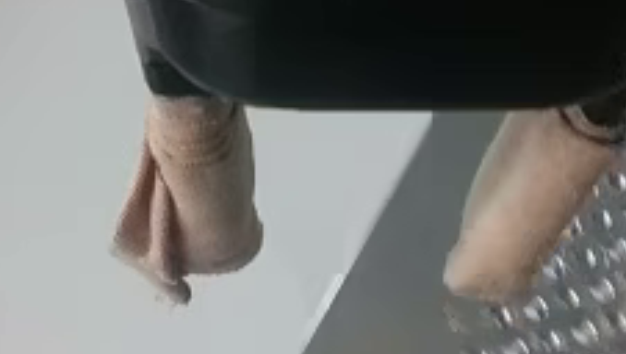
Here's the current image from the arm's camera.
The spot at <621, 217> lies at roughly 13.8 in from the camera.
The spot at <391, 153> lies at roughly 14.5 in from the camera.
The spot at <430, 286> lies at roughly 13.2 in from the camera.
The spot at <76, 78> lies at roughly 15.3 in from the camera.
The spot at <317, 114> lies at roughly 14.9 in from the camera.
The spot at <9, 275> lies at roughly 13.4 in from the camera.
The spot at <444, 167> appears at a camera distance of 14.3 in.
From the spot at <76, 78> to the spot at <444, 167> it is 6.8 in.
